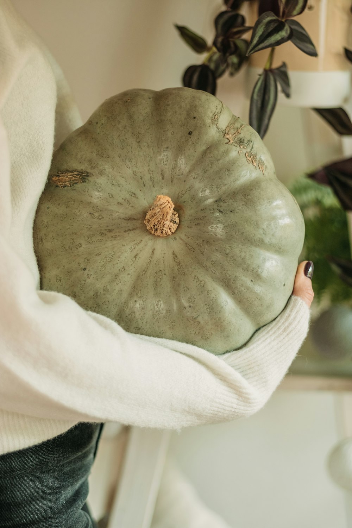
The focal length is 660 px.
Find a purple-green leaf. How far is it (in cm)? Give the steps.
Position in the image: (263, 102)
Edge pixels: (260, 136), (268, 69)
Size in pixels = sqrt((268 - 260)**2 + (136 - 69)**2) = 67 px
Physical size ~ 9.5 cm
Distance = focal length * physical size / size in pixels = 660 * 9.5 / 67 = 93.6 cm
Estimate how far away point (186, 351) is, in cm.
70.5
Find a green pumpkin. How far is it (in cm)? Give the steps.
Position in the image: (207, 213)
Edge pixels: (65, 141), (283, 308)
Size in pixels = sqrt((283 - 65)**2 + (308 - 141)**2) = 275 px
Physical size ~ 30.3 cm
Distance = focal length * physical size / size in pixels = 660 * 30.3 / 275 = 72.7 cm
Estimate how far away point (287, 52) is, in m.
0.949
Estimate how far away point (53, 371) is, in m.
0.647
